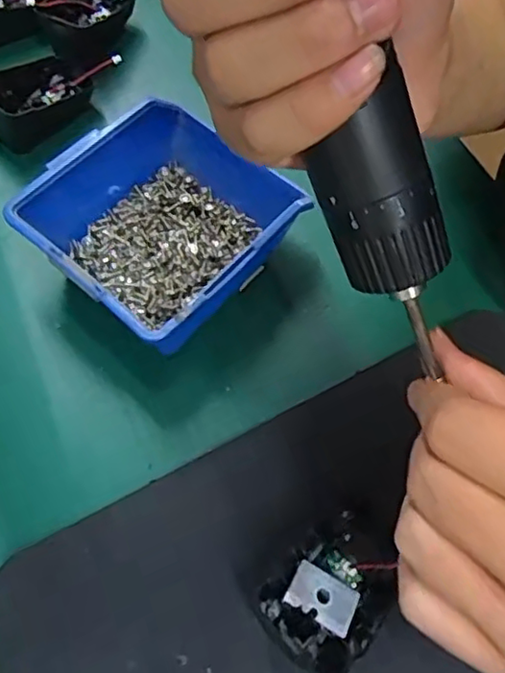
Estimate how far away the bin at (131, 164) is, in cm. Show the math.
Opposite edges: (78, 142), (241, 287)
True span ≈ 11.8 cm
Span in pixels = √((241 − 78)² + (287 − 142)²) = 218 px
Focal length ≈ 630 px
Depth = focal length × true span / span in pixels = 630 × 11.8 / 218 = 34.1 cm
